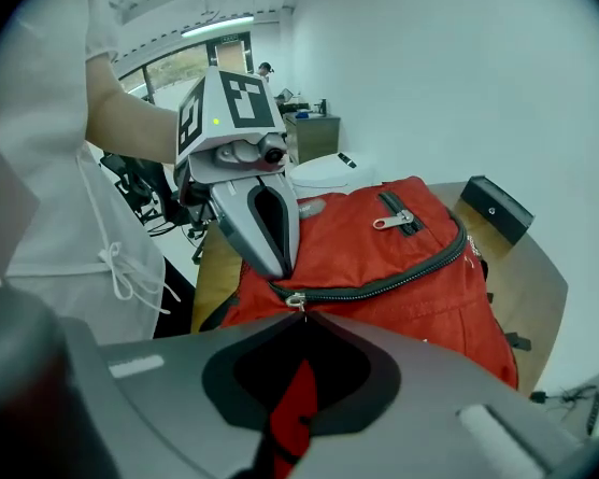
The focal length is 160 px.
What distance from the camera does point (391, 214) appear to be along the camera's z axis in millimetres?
164

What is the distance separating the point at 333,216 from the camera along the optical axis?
7.42 inches

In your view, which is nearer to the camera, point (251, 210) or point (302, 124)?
point (251, 210)

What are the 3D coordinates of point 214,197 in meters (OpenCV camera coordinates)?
(-0.073, -0.035, 0.129)

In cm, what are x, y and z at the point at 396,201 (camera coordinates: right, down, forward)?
(11.7, -4.6, 17.5)

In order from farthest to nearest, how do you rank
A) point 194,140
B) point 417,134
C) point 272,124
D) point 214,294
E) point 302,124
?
point 302,124 → point 417,134 → point 214,294 → point 272,124 → point 194,140

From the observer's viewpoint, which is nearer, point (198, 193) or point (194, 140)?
point (194, 140)

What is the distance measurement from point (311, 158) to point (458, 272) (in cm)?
191.7

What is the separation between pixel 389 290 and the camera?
4.64 inches

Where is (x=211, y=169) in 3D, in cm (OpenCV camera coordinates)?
(-7.6, -5.9, 12.5)

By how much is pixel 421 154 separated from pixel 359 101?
0.77 metres

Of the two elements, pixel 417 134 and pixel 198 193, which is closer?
pixel 198 193

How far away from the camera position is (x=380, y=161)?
3.468ft

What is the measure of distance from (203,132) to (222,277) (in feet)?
0.85

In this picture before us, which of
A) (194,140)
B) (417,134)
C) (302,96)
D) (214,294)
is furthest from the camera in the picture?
(302,96)

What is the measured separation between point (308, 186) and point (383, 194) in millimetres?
976

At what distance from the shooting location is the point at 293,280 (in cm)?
15.4

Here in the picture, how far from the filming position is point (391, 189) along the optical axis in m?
0.20

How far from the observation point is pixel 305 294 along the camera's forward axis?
0.15 m

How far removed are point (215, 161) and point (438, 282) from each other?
217mm

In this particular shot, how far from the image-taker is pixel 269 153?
146mm

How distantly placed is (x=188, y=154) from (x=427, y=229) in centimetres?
23.0

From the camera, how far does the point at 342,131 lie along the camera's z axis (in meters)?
1.48
